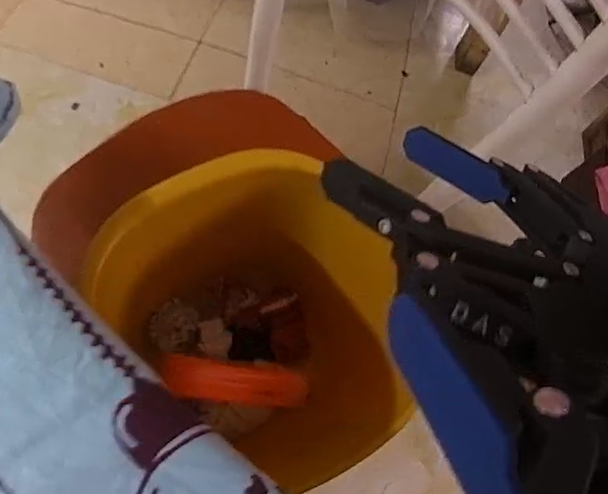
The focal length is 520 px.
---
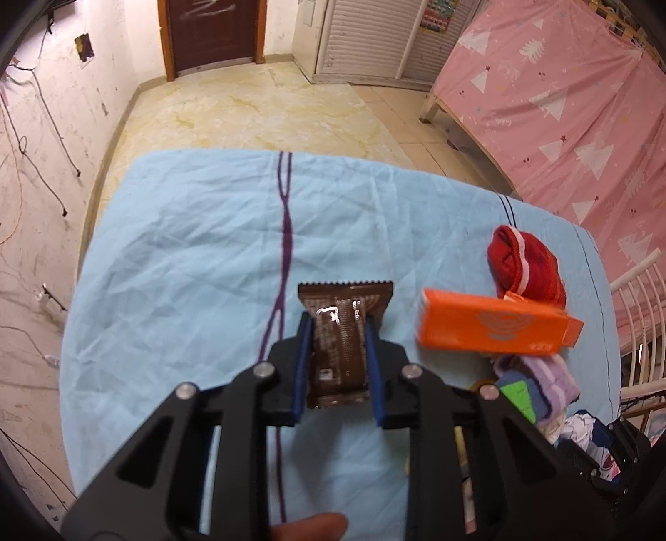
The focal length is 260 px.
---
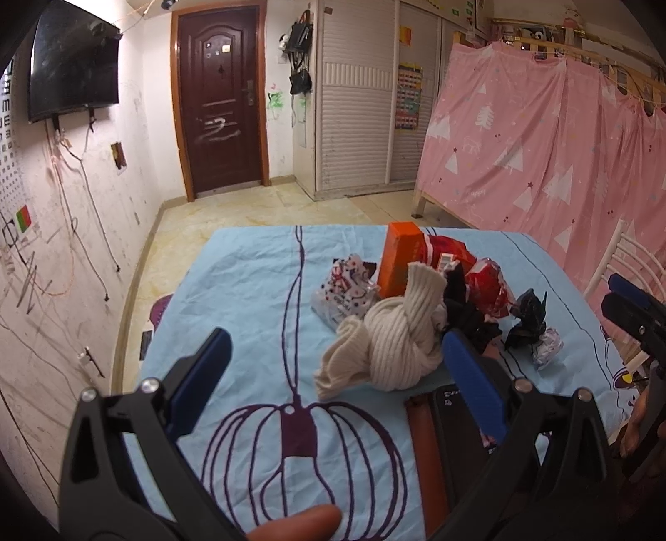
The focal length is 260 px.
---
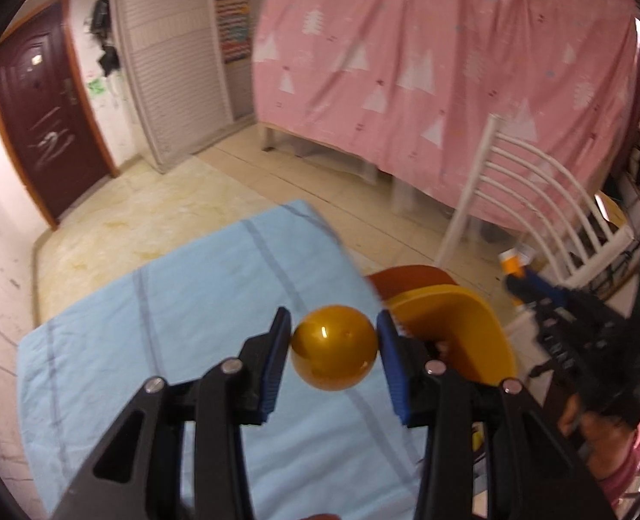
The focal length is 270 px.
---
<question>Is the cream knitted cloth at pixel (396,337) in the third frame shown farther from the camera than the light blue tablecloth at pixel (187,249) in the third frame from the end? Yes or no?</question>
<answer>yes</answer>
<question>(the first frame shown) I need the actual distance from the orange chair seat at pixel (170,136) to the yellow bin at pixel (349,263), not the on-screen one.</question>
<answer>12.3 in</answer>
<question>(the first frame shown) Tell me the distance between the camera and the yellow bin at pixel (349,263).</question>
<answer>16.9 in</answer>
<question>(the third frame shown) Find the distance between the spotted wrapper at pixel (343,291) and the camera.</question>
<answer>9.0 in</answer>
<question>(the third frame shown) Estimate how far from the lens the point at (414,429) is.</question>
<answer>6.0 in</answer>
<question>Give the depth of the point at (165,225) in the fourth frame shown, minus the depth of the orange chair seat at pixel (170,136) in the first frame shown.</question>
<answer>32.4 in</answer>
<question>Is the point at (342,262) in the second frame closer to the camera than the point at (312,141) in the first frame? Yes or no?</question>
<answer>yes</answer>
